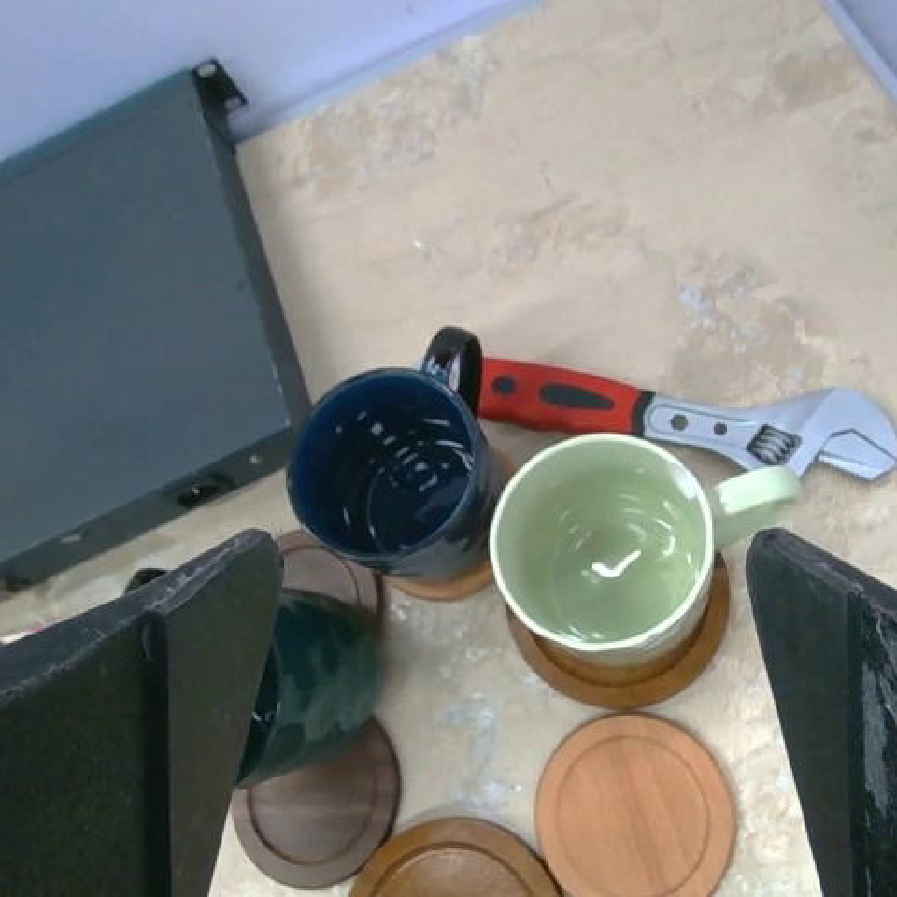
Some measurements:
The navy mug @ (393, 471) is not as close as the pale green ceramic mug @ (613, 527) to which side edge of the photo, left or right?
right
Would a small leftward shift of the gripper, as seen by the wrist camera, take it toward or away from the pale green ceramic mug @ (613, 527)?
away from
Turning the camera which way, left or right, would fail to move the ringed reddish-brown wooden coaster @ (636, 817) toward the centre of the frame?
left
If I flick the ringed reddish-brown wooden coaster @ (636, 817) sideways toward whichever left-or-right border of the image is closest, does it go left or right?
right
